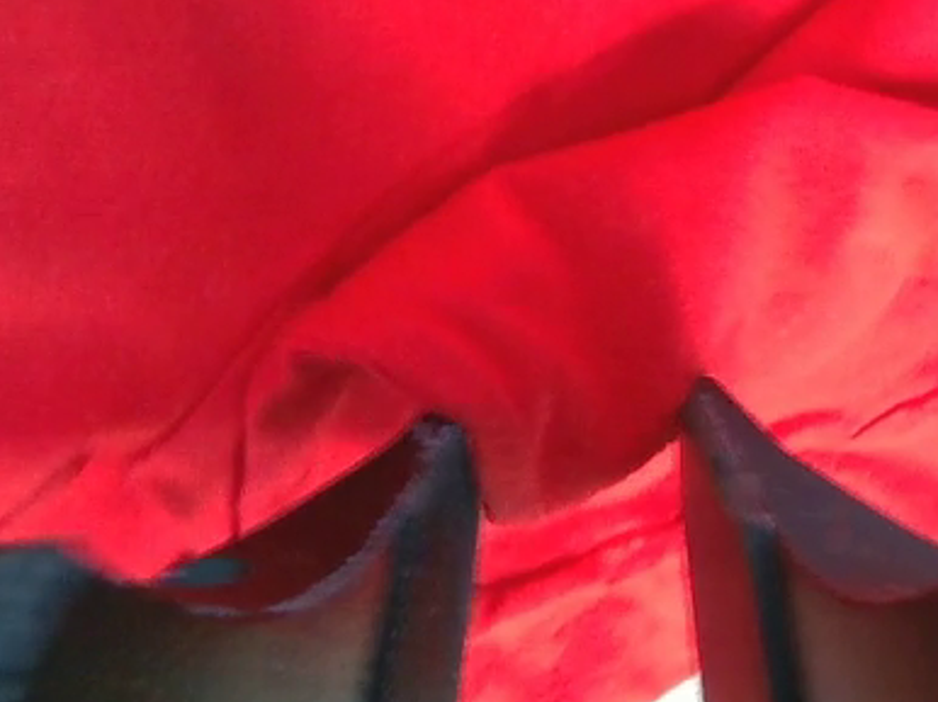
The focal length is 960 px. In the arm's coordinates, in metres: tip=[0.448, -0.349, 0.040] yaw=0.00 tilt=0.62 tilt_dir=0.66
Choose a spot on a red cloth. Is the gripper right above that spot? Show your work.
Red cloth: at (334, 61)
Going straight down, the gripper lands at: (588, 389)
Error right in the image ≈ -0.029 m
Error up in the image ≈ 0.053 m
Image right, in the arm's axes = (cos(yaw), sin(yaw)) = (cos(0.00), sin(0.00)) = (1.000, 0.000)
Image up, in the arm's axes = (-sin(yaw), cos(yaw)) = (0.000, 1.000)
Move = error right · image right + error up · image up = -0.029 · (1.000, 0.000) + 0.053 · (0.000, 1.000) = (-0.029, 0.053) m
Goal = tip + move = (0.448, -0.349) + (-0.029, 0.053) = (0.419, -0.296) m
Distance to move = √((-0.029)² + 0.053²) = 0.060 m
Lined up (within 0.02 m)? 0.060 ≥ 0.02, so no
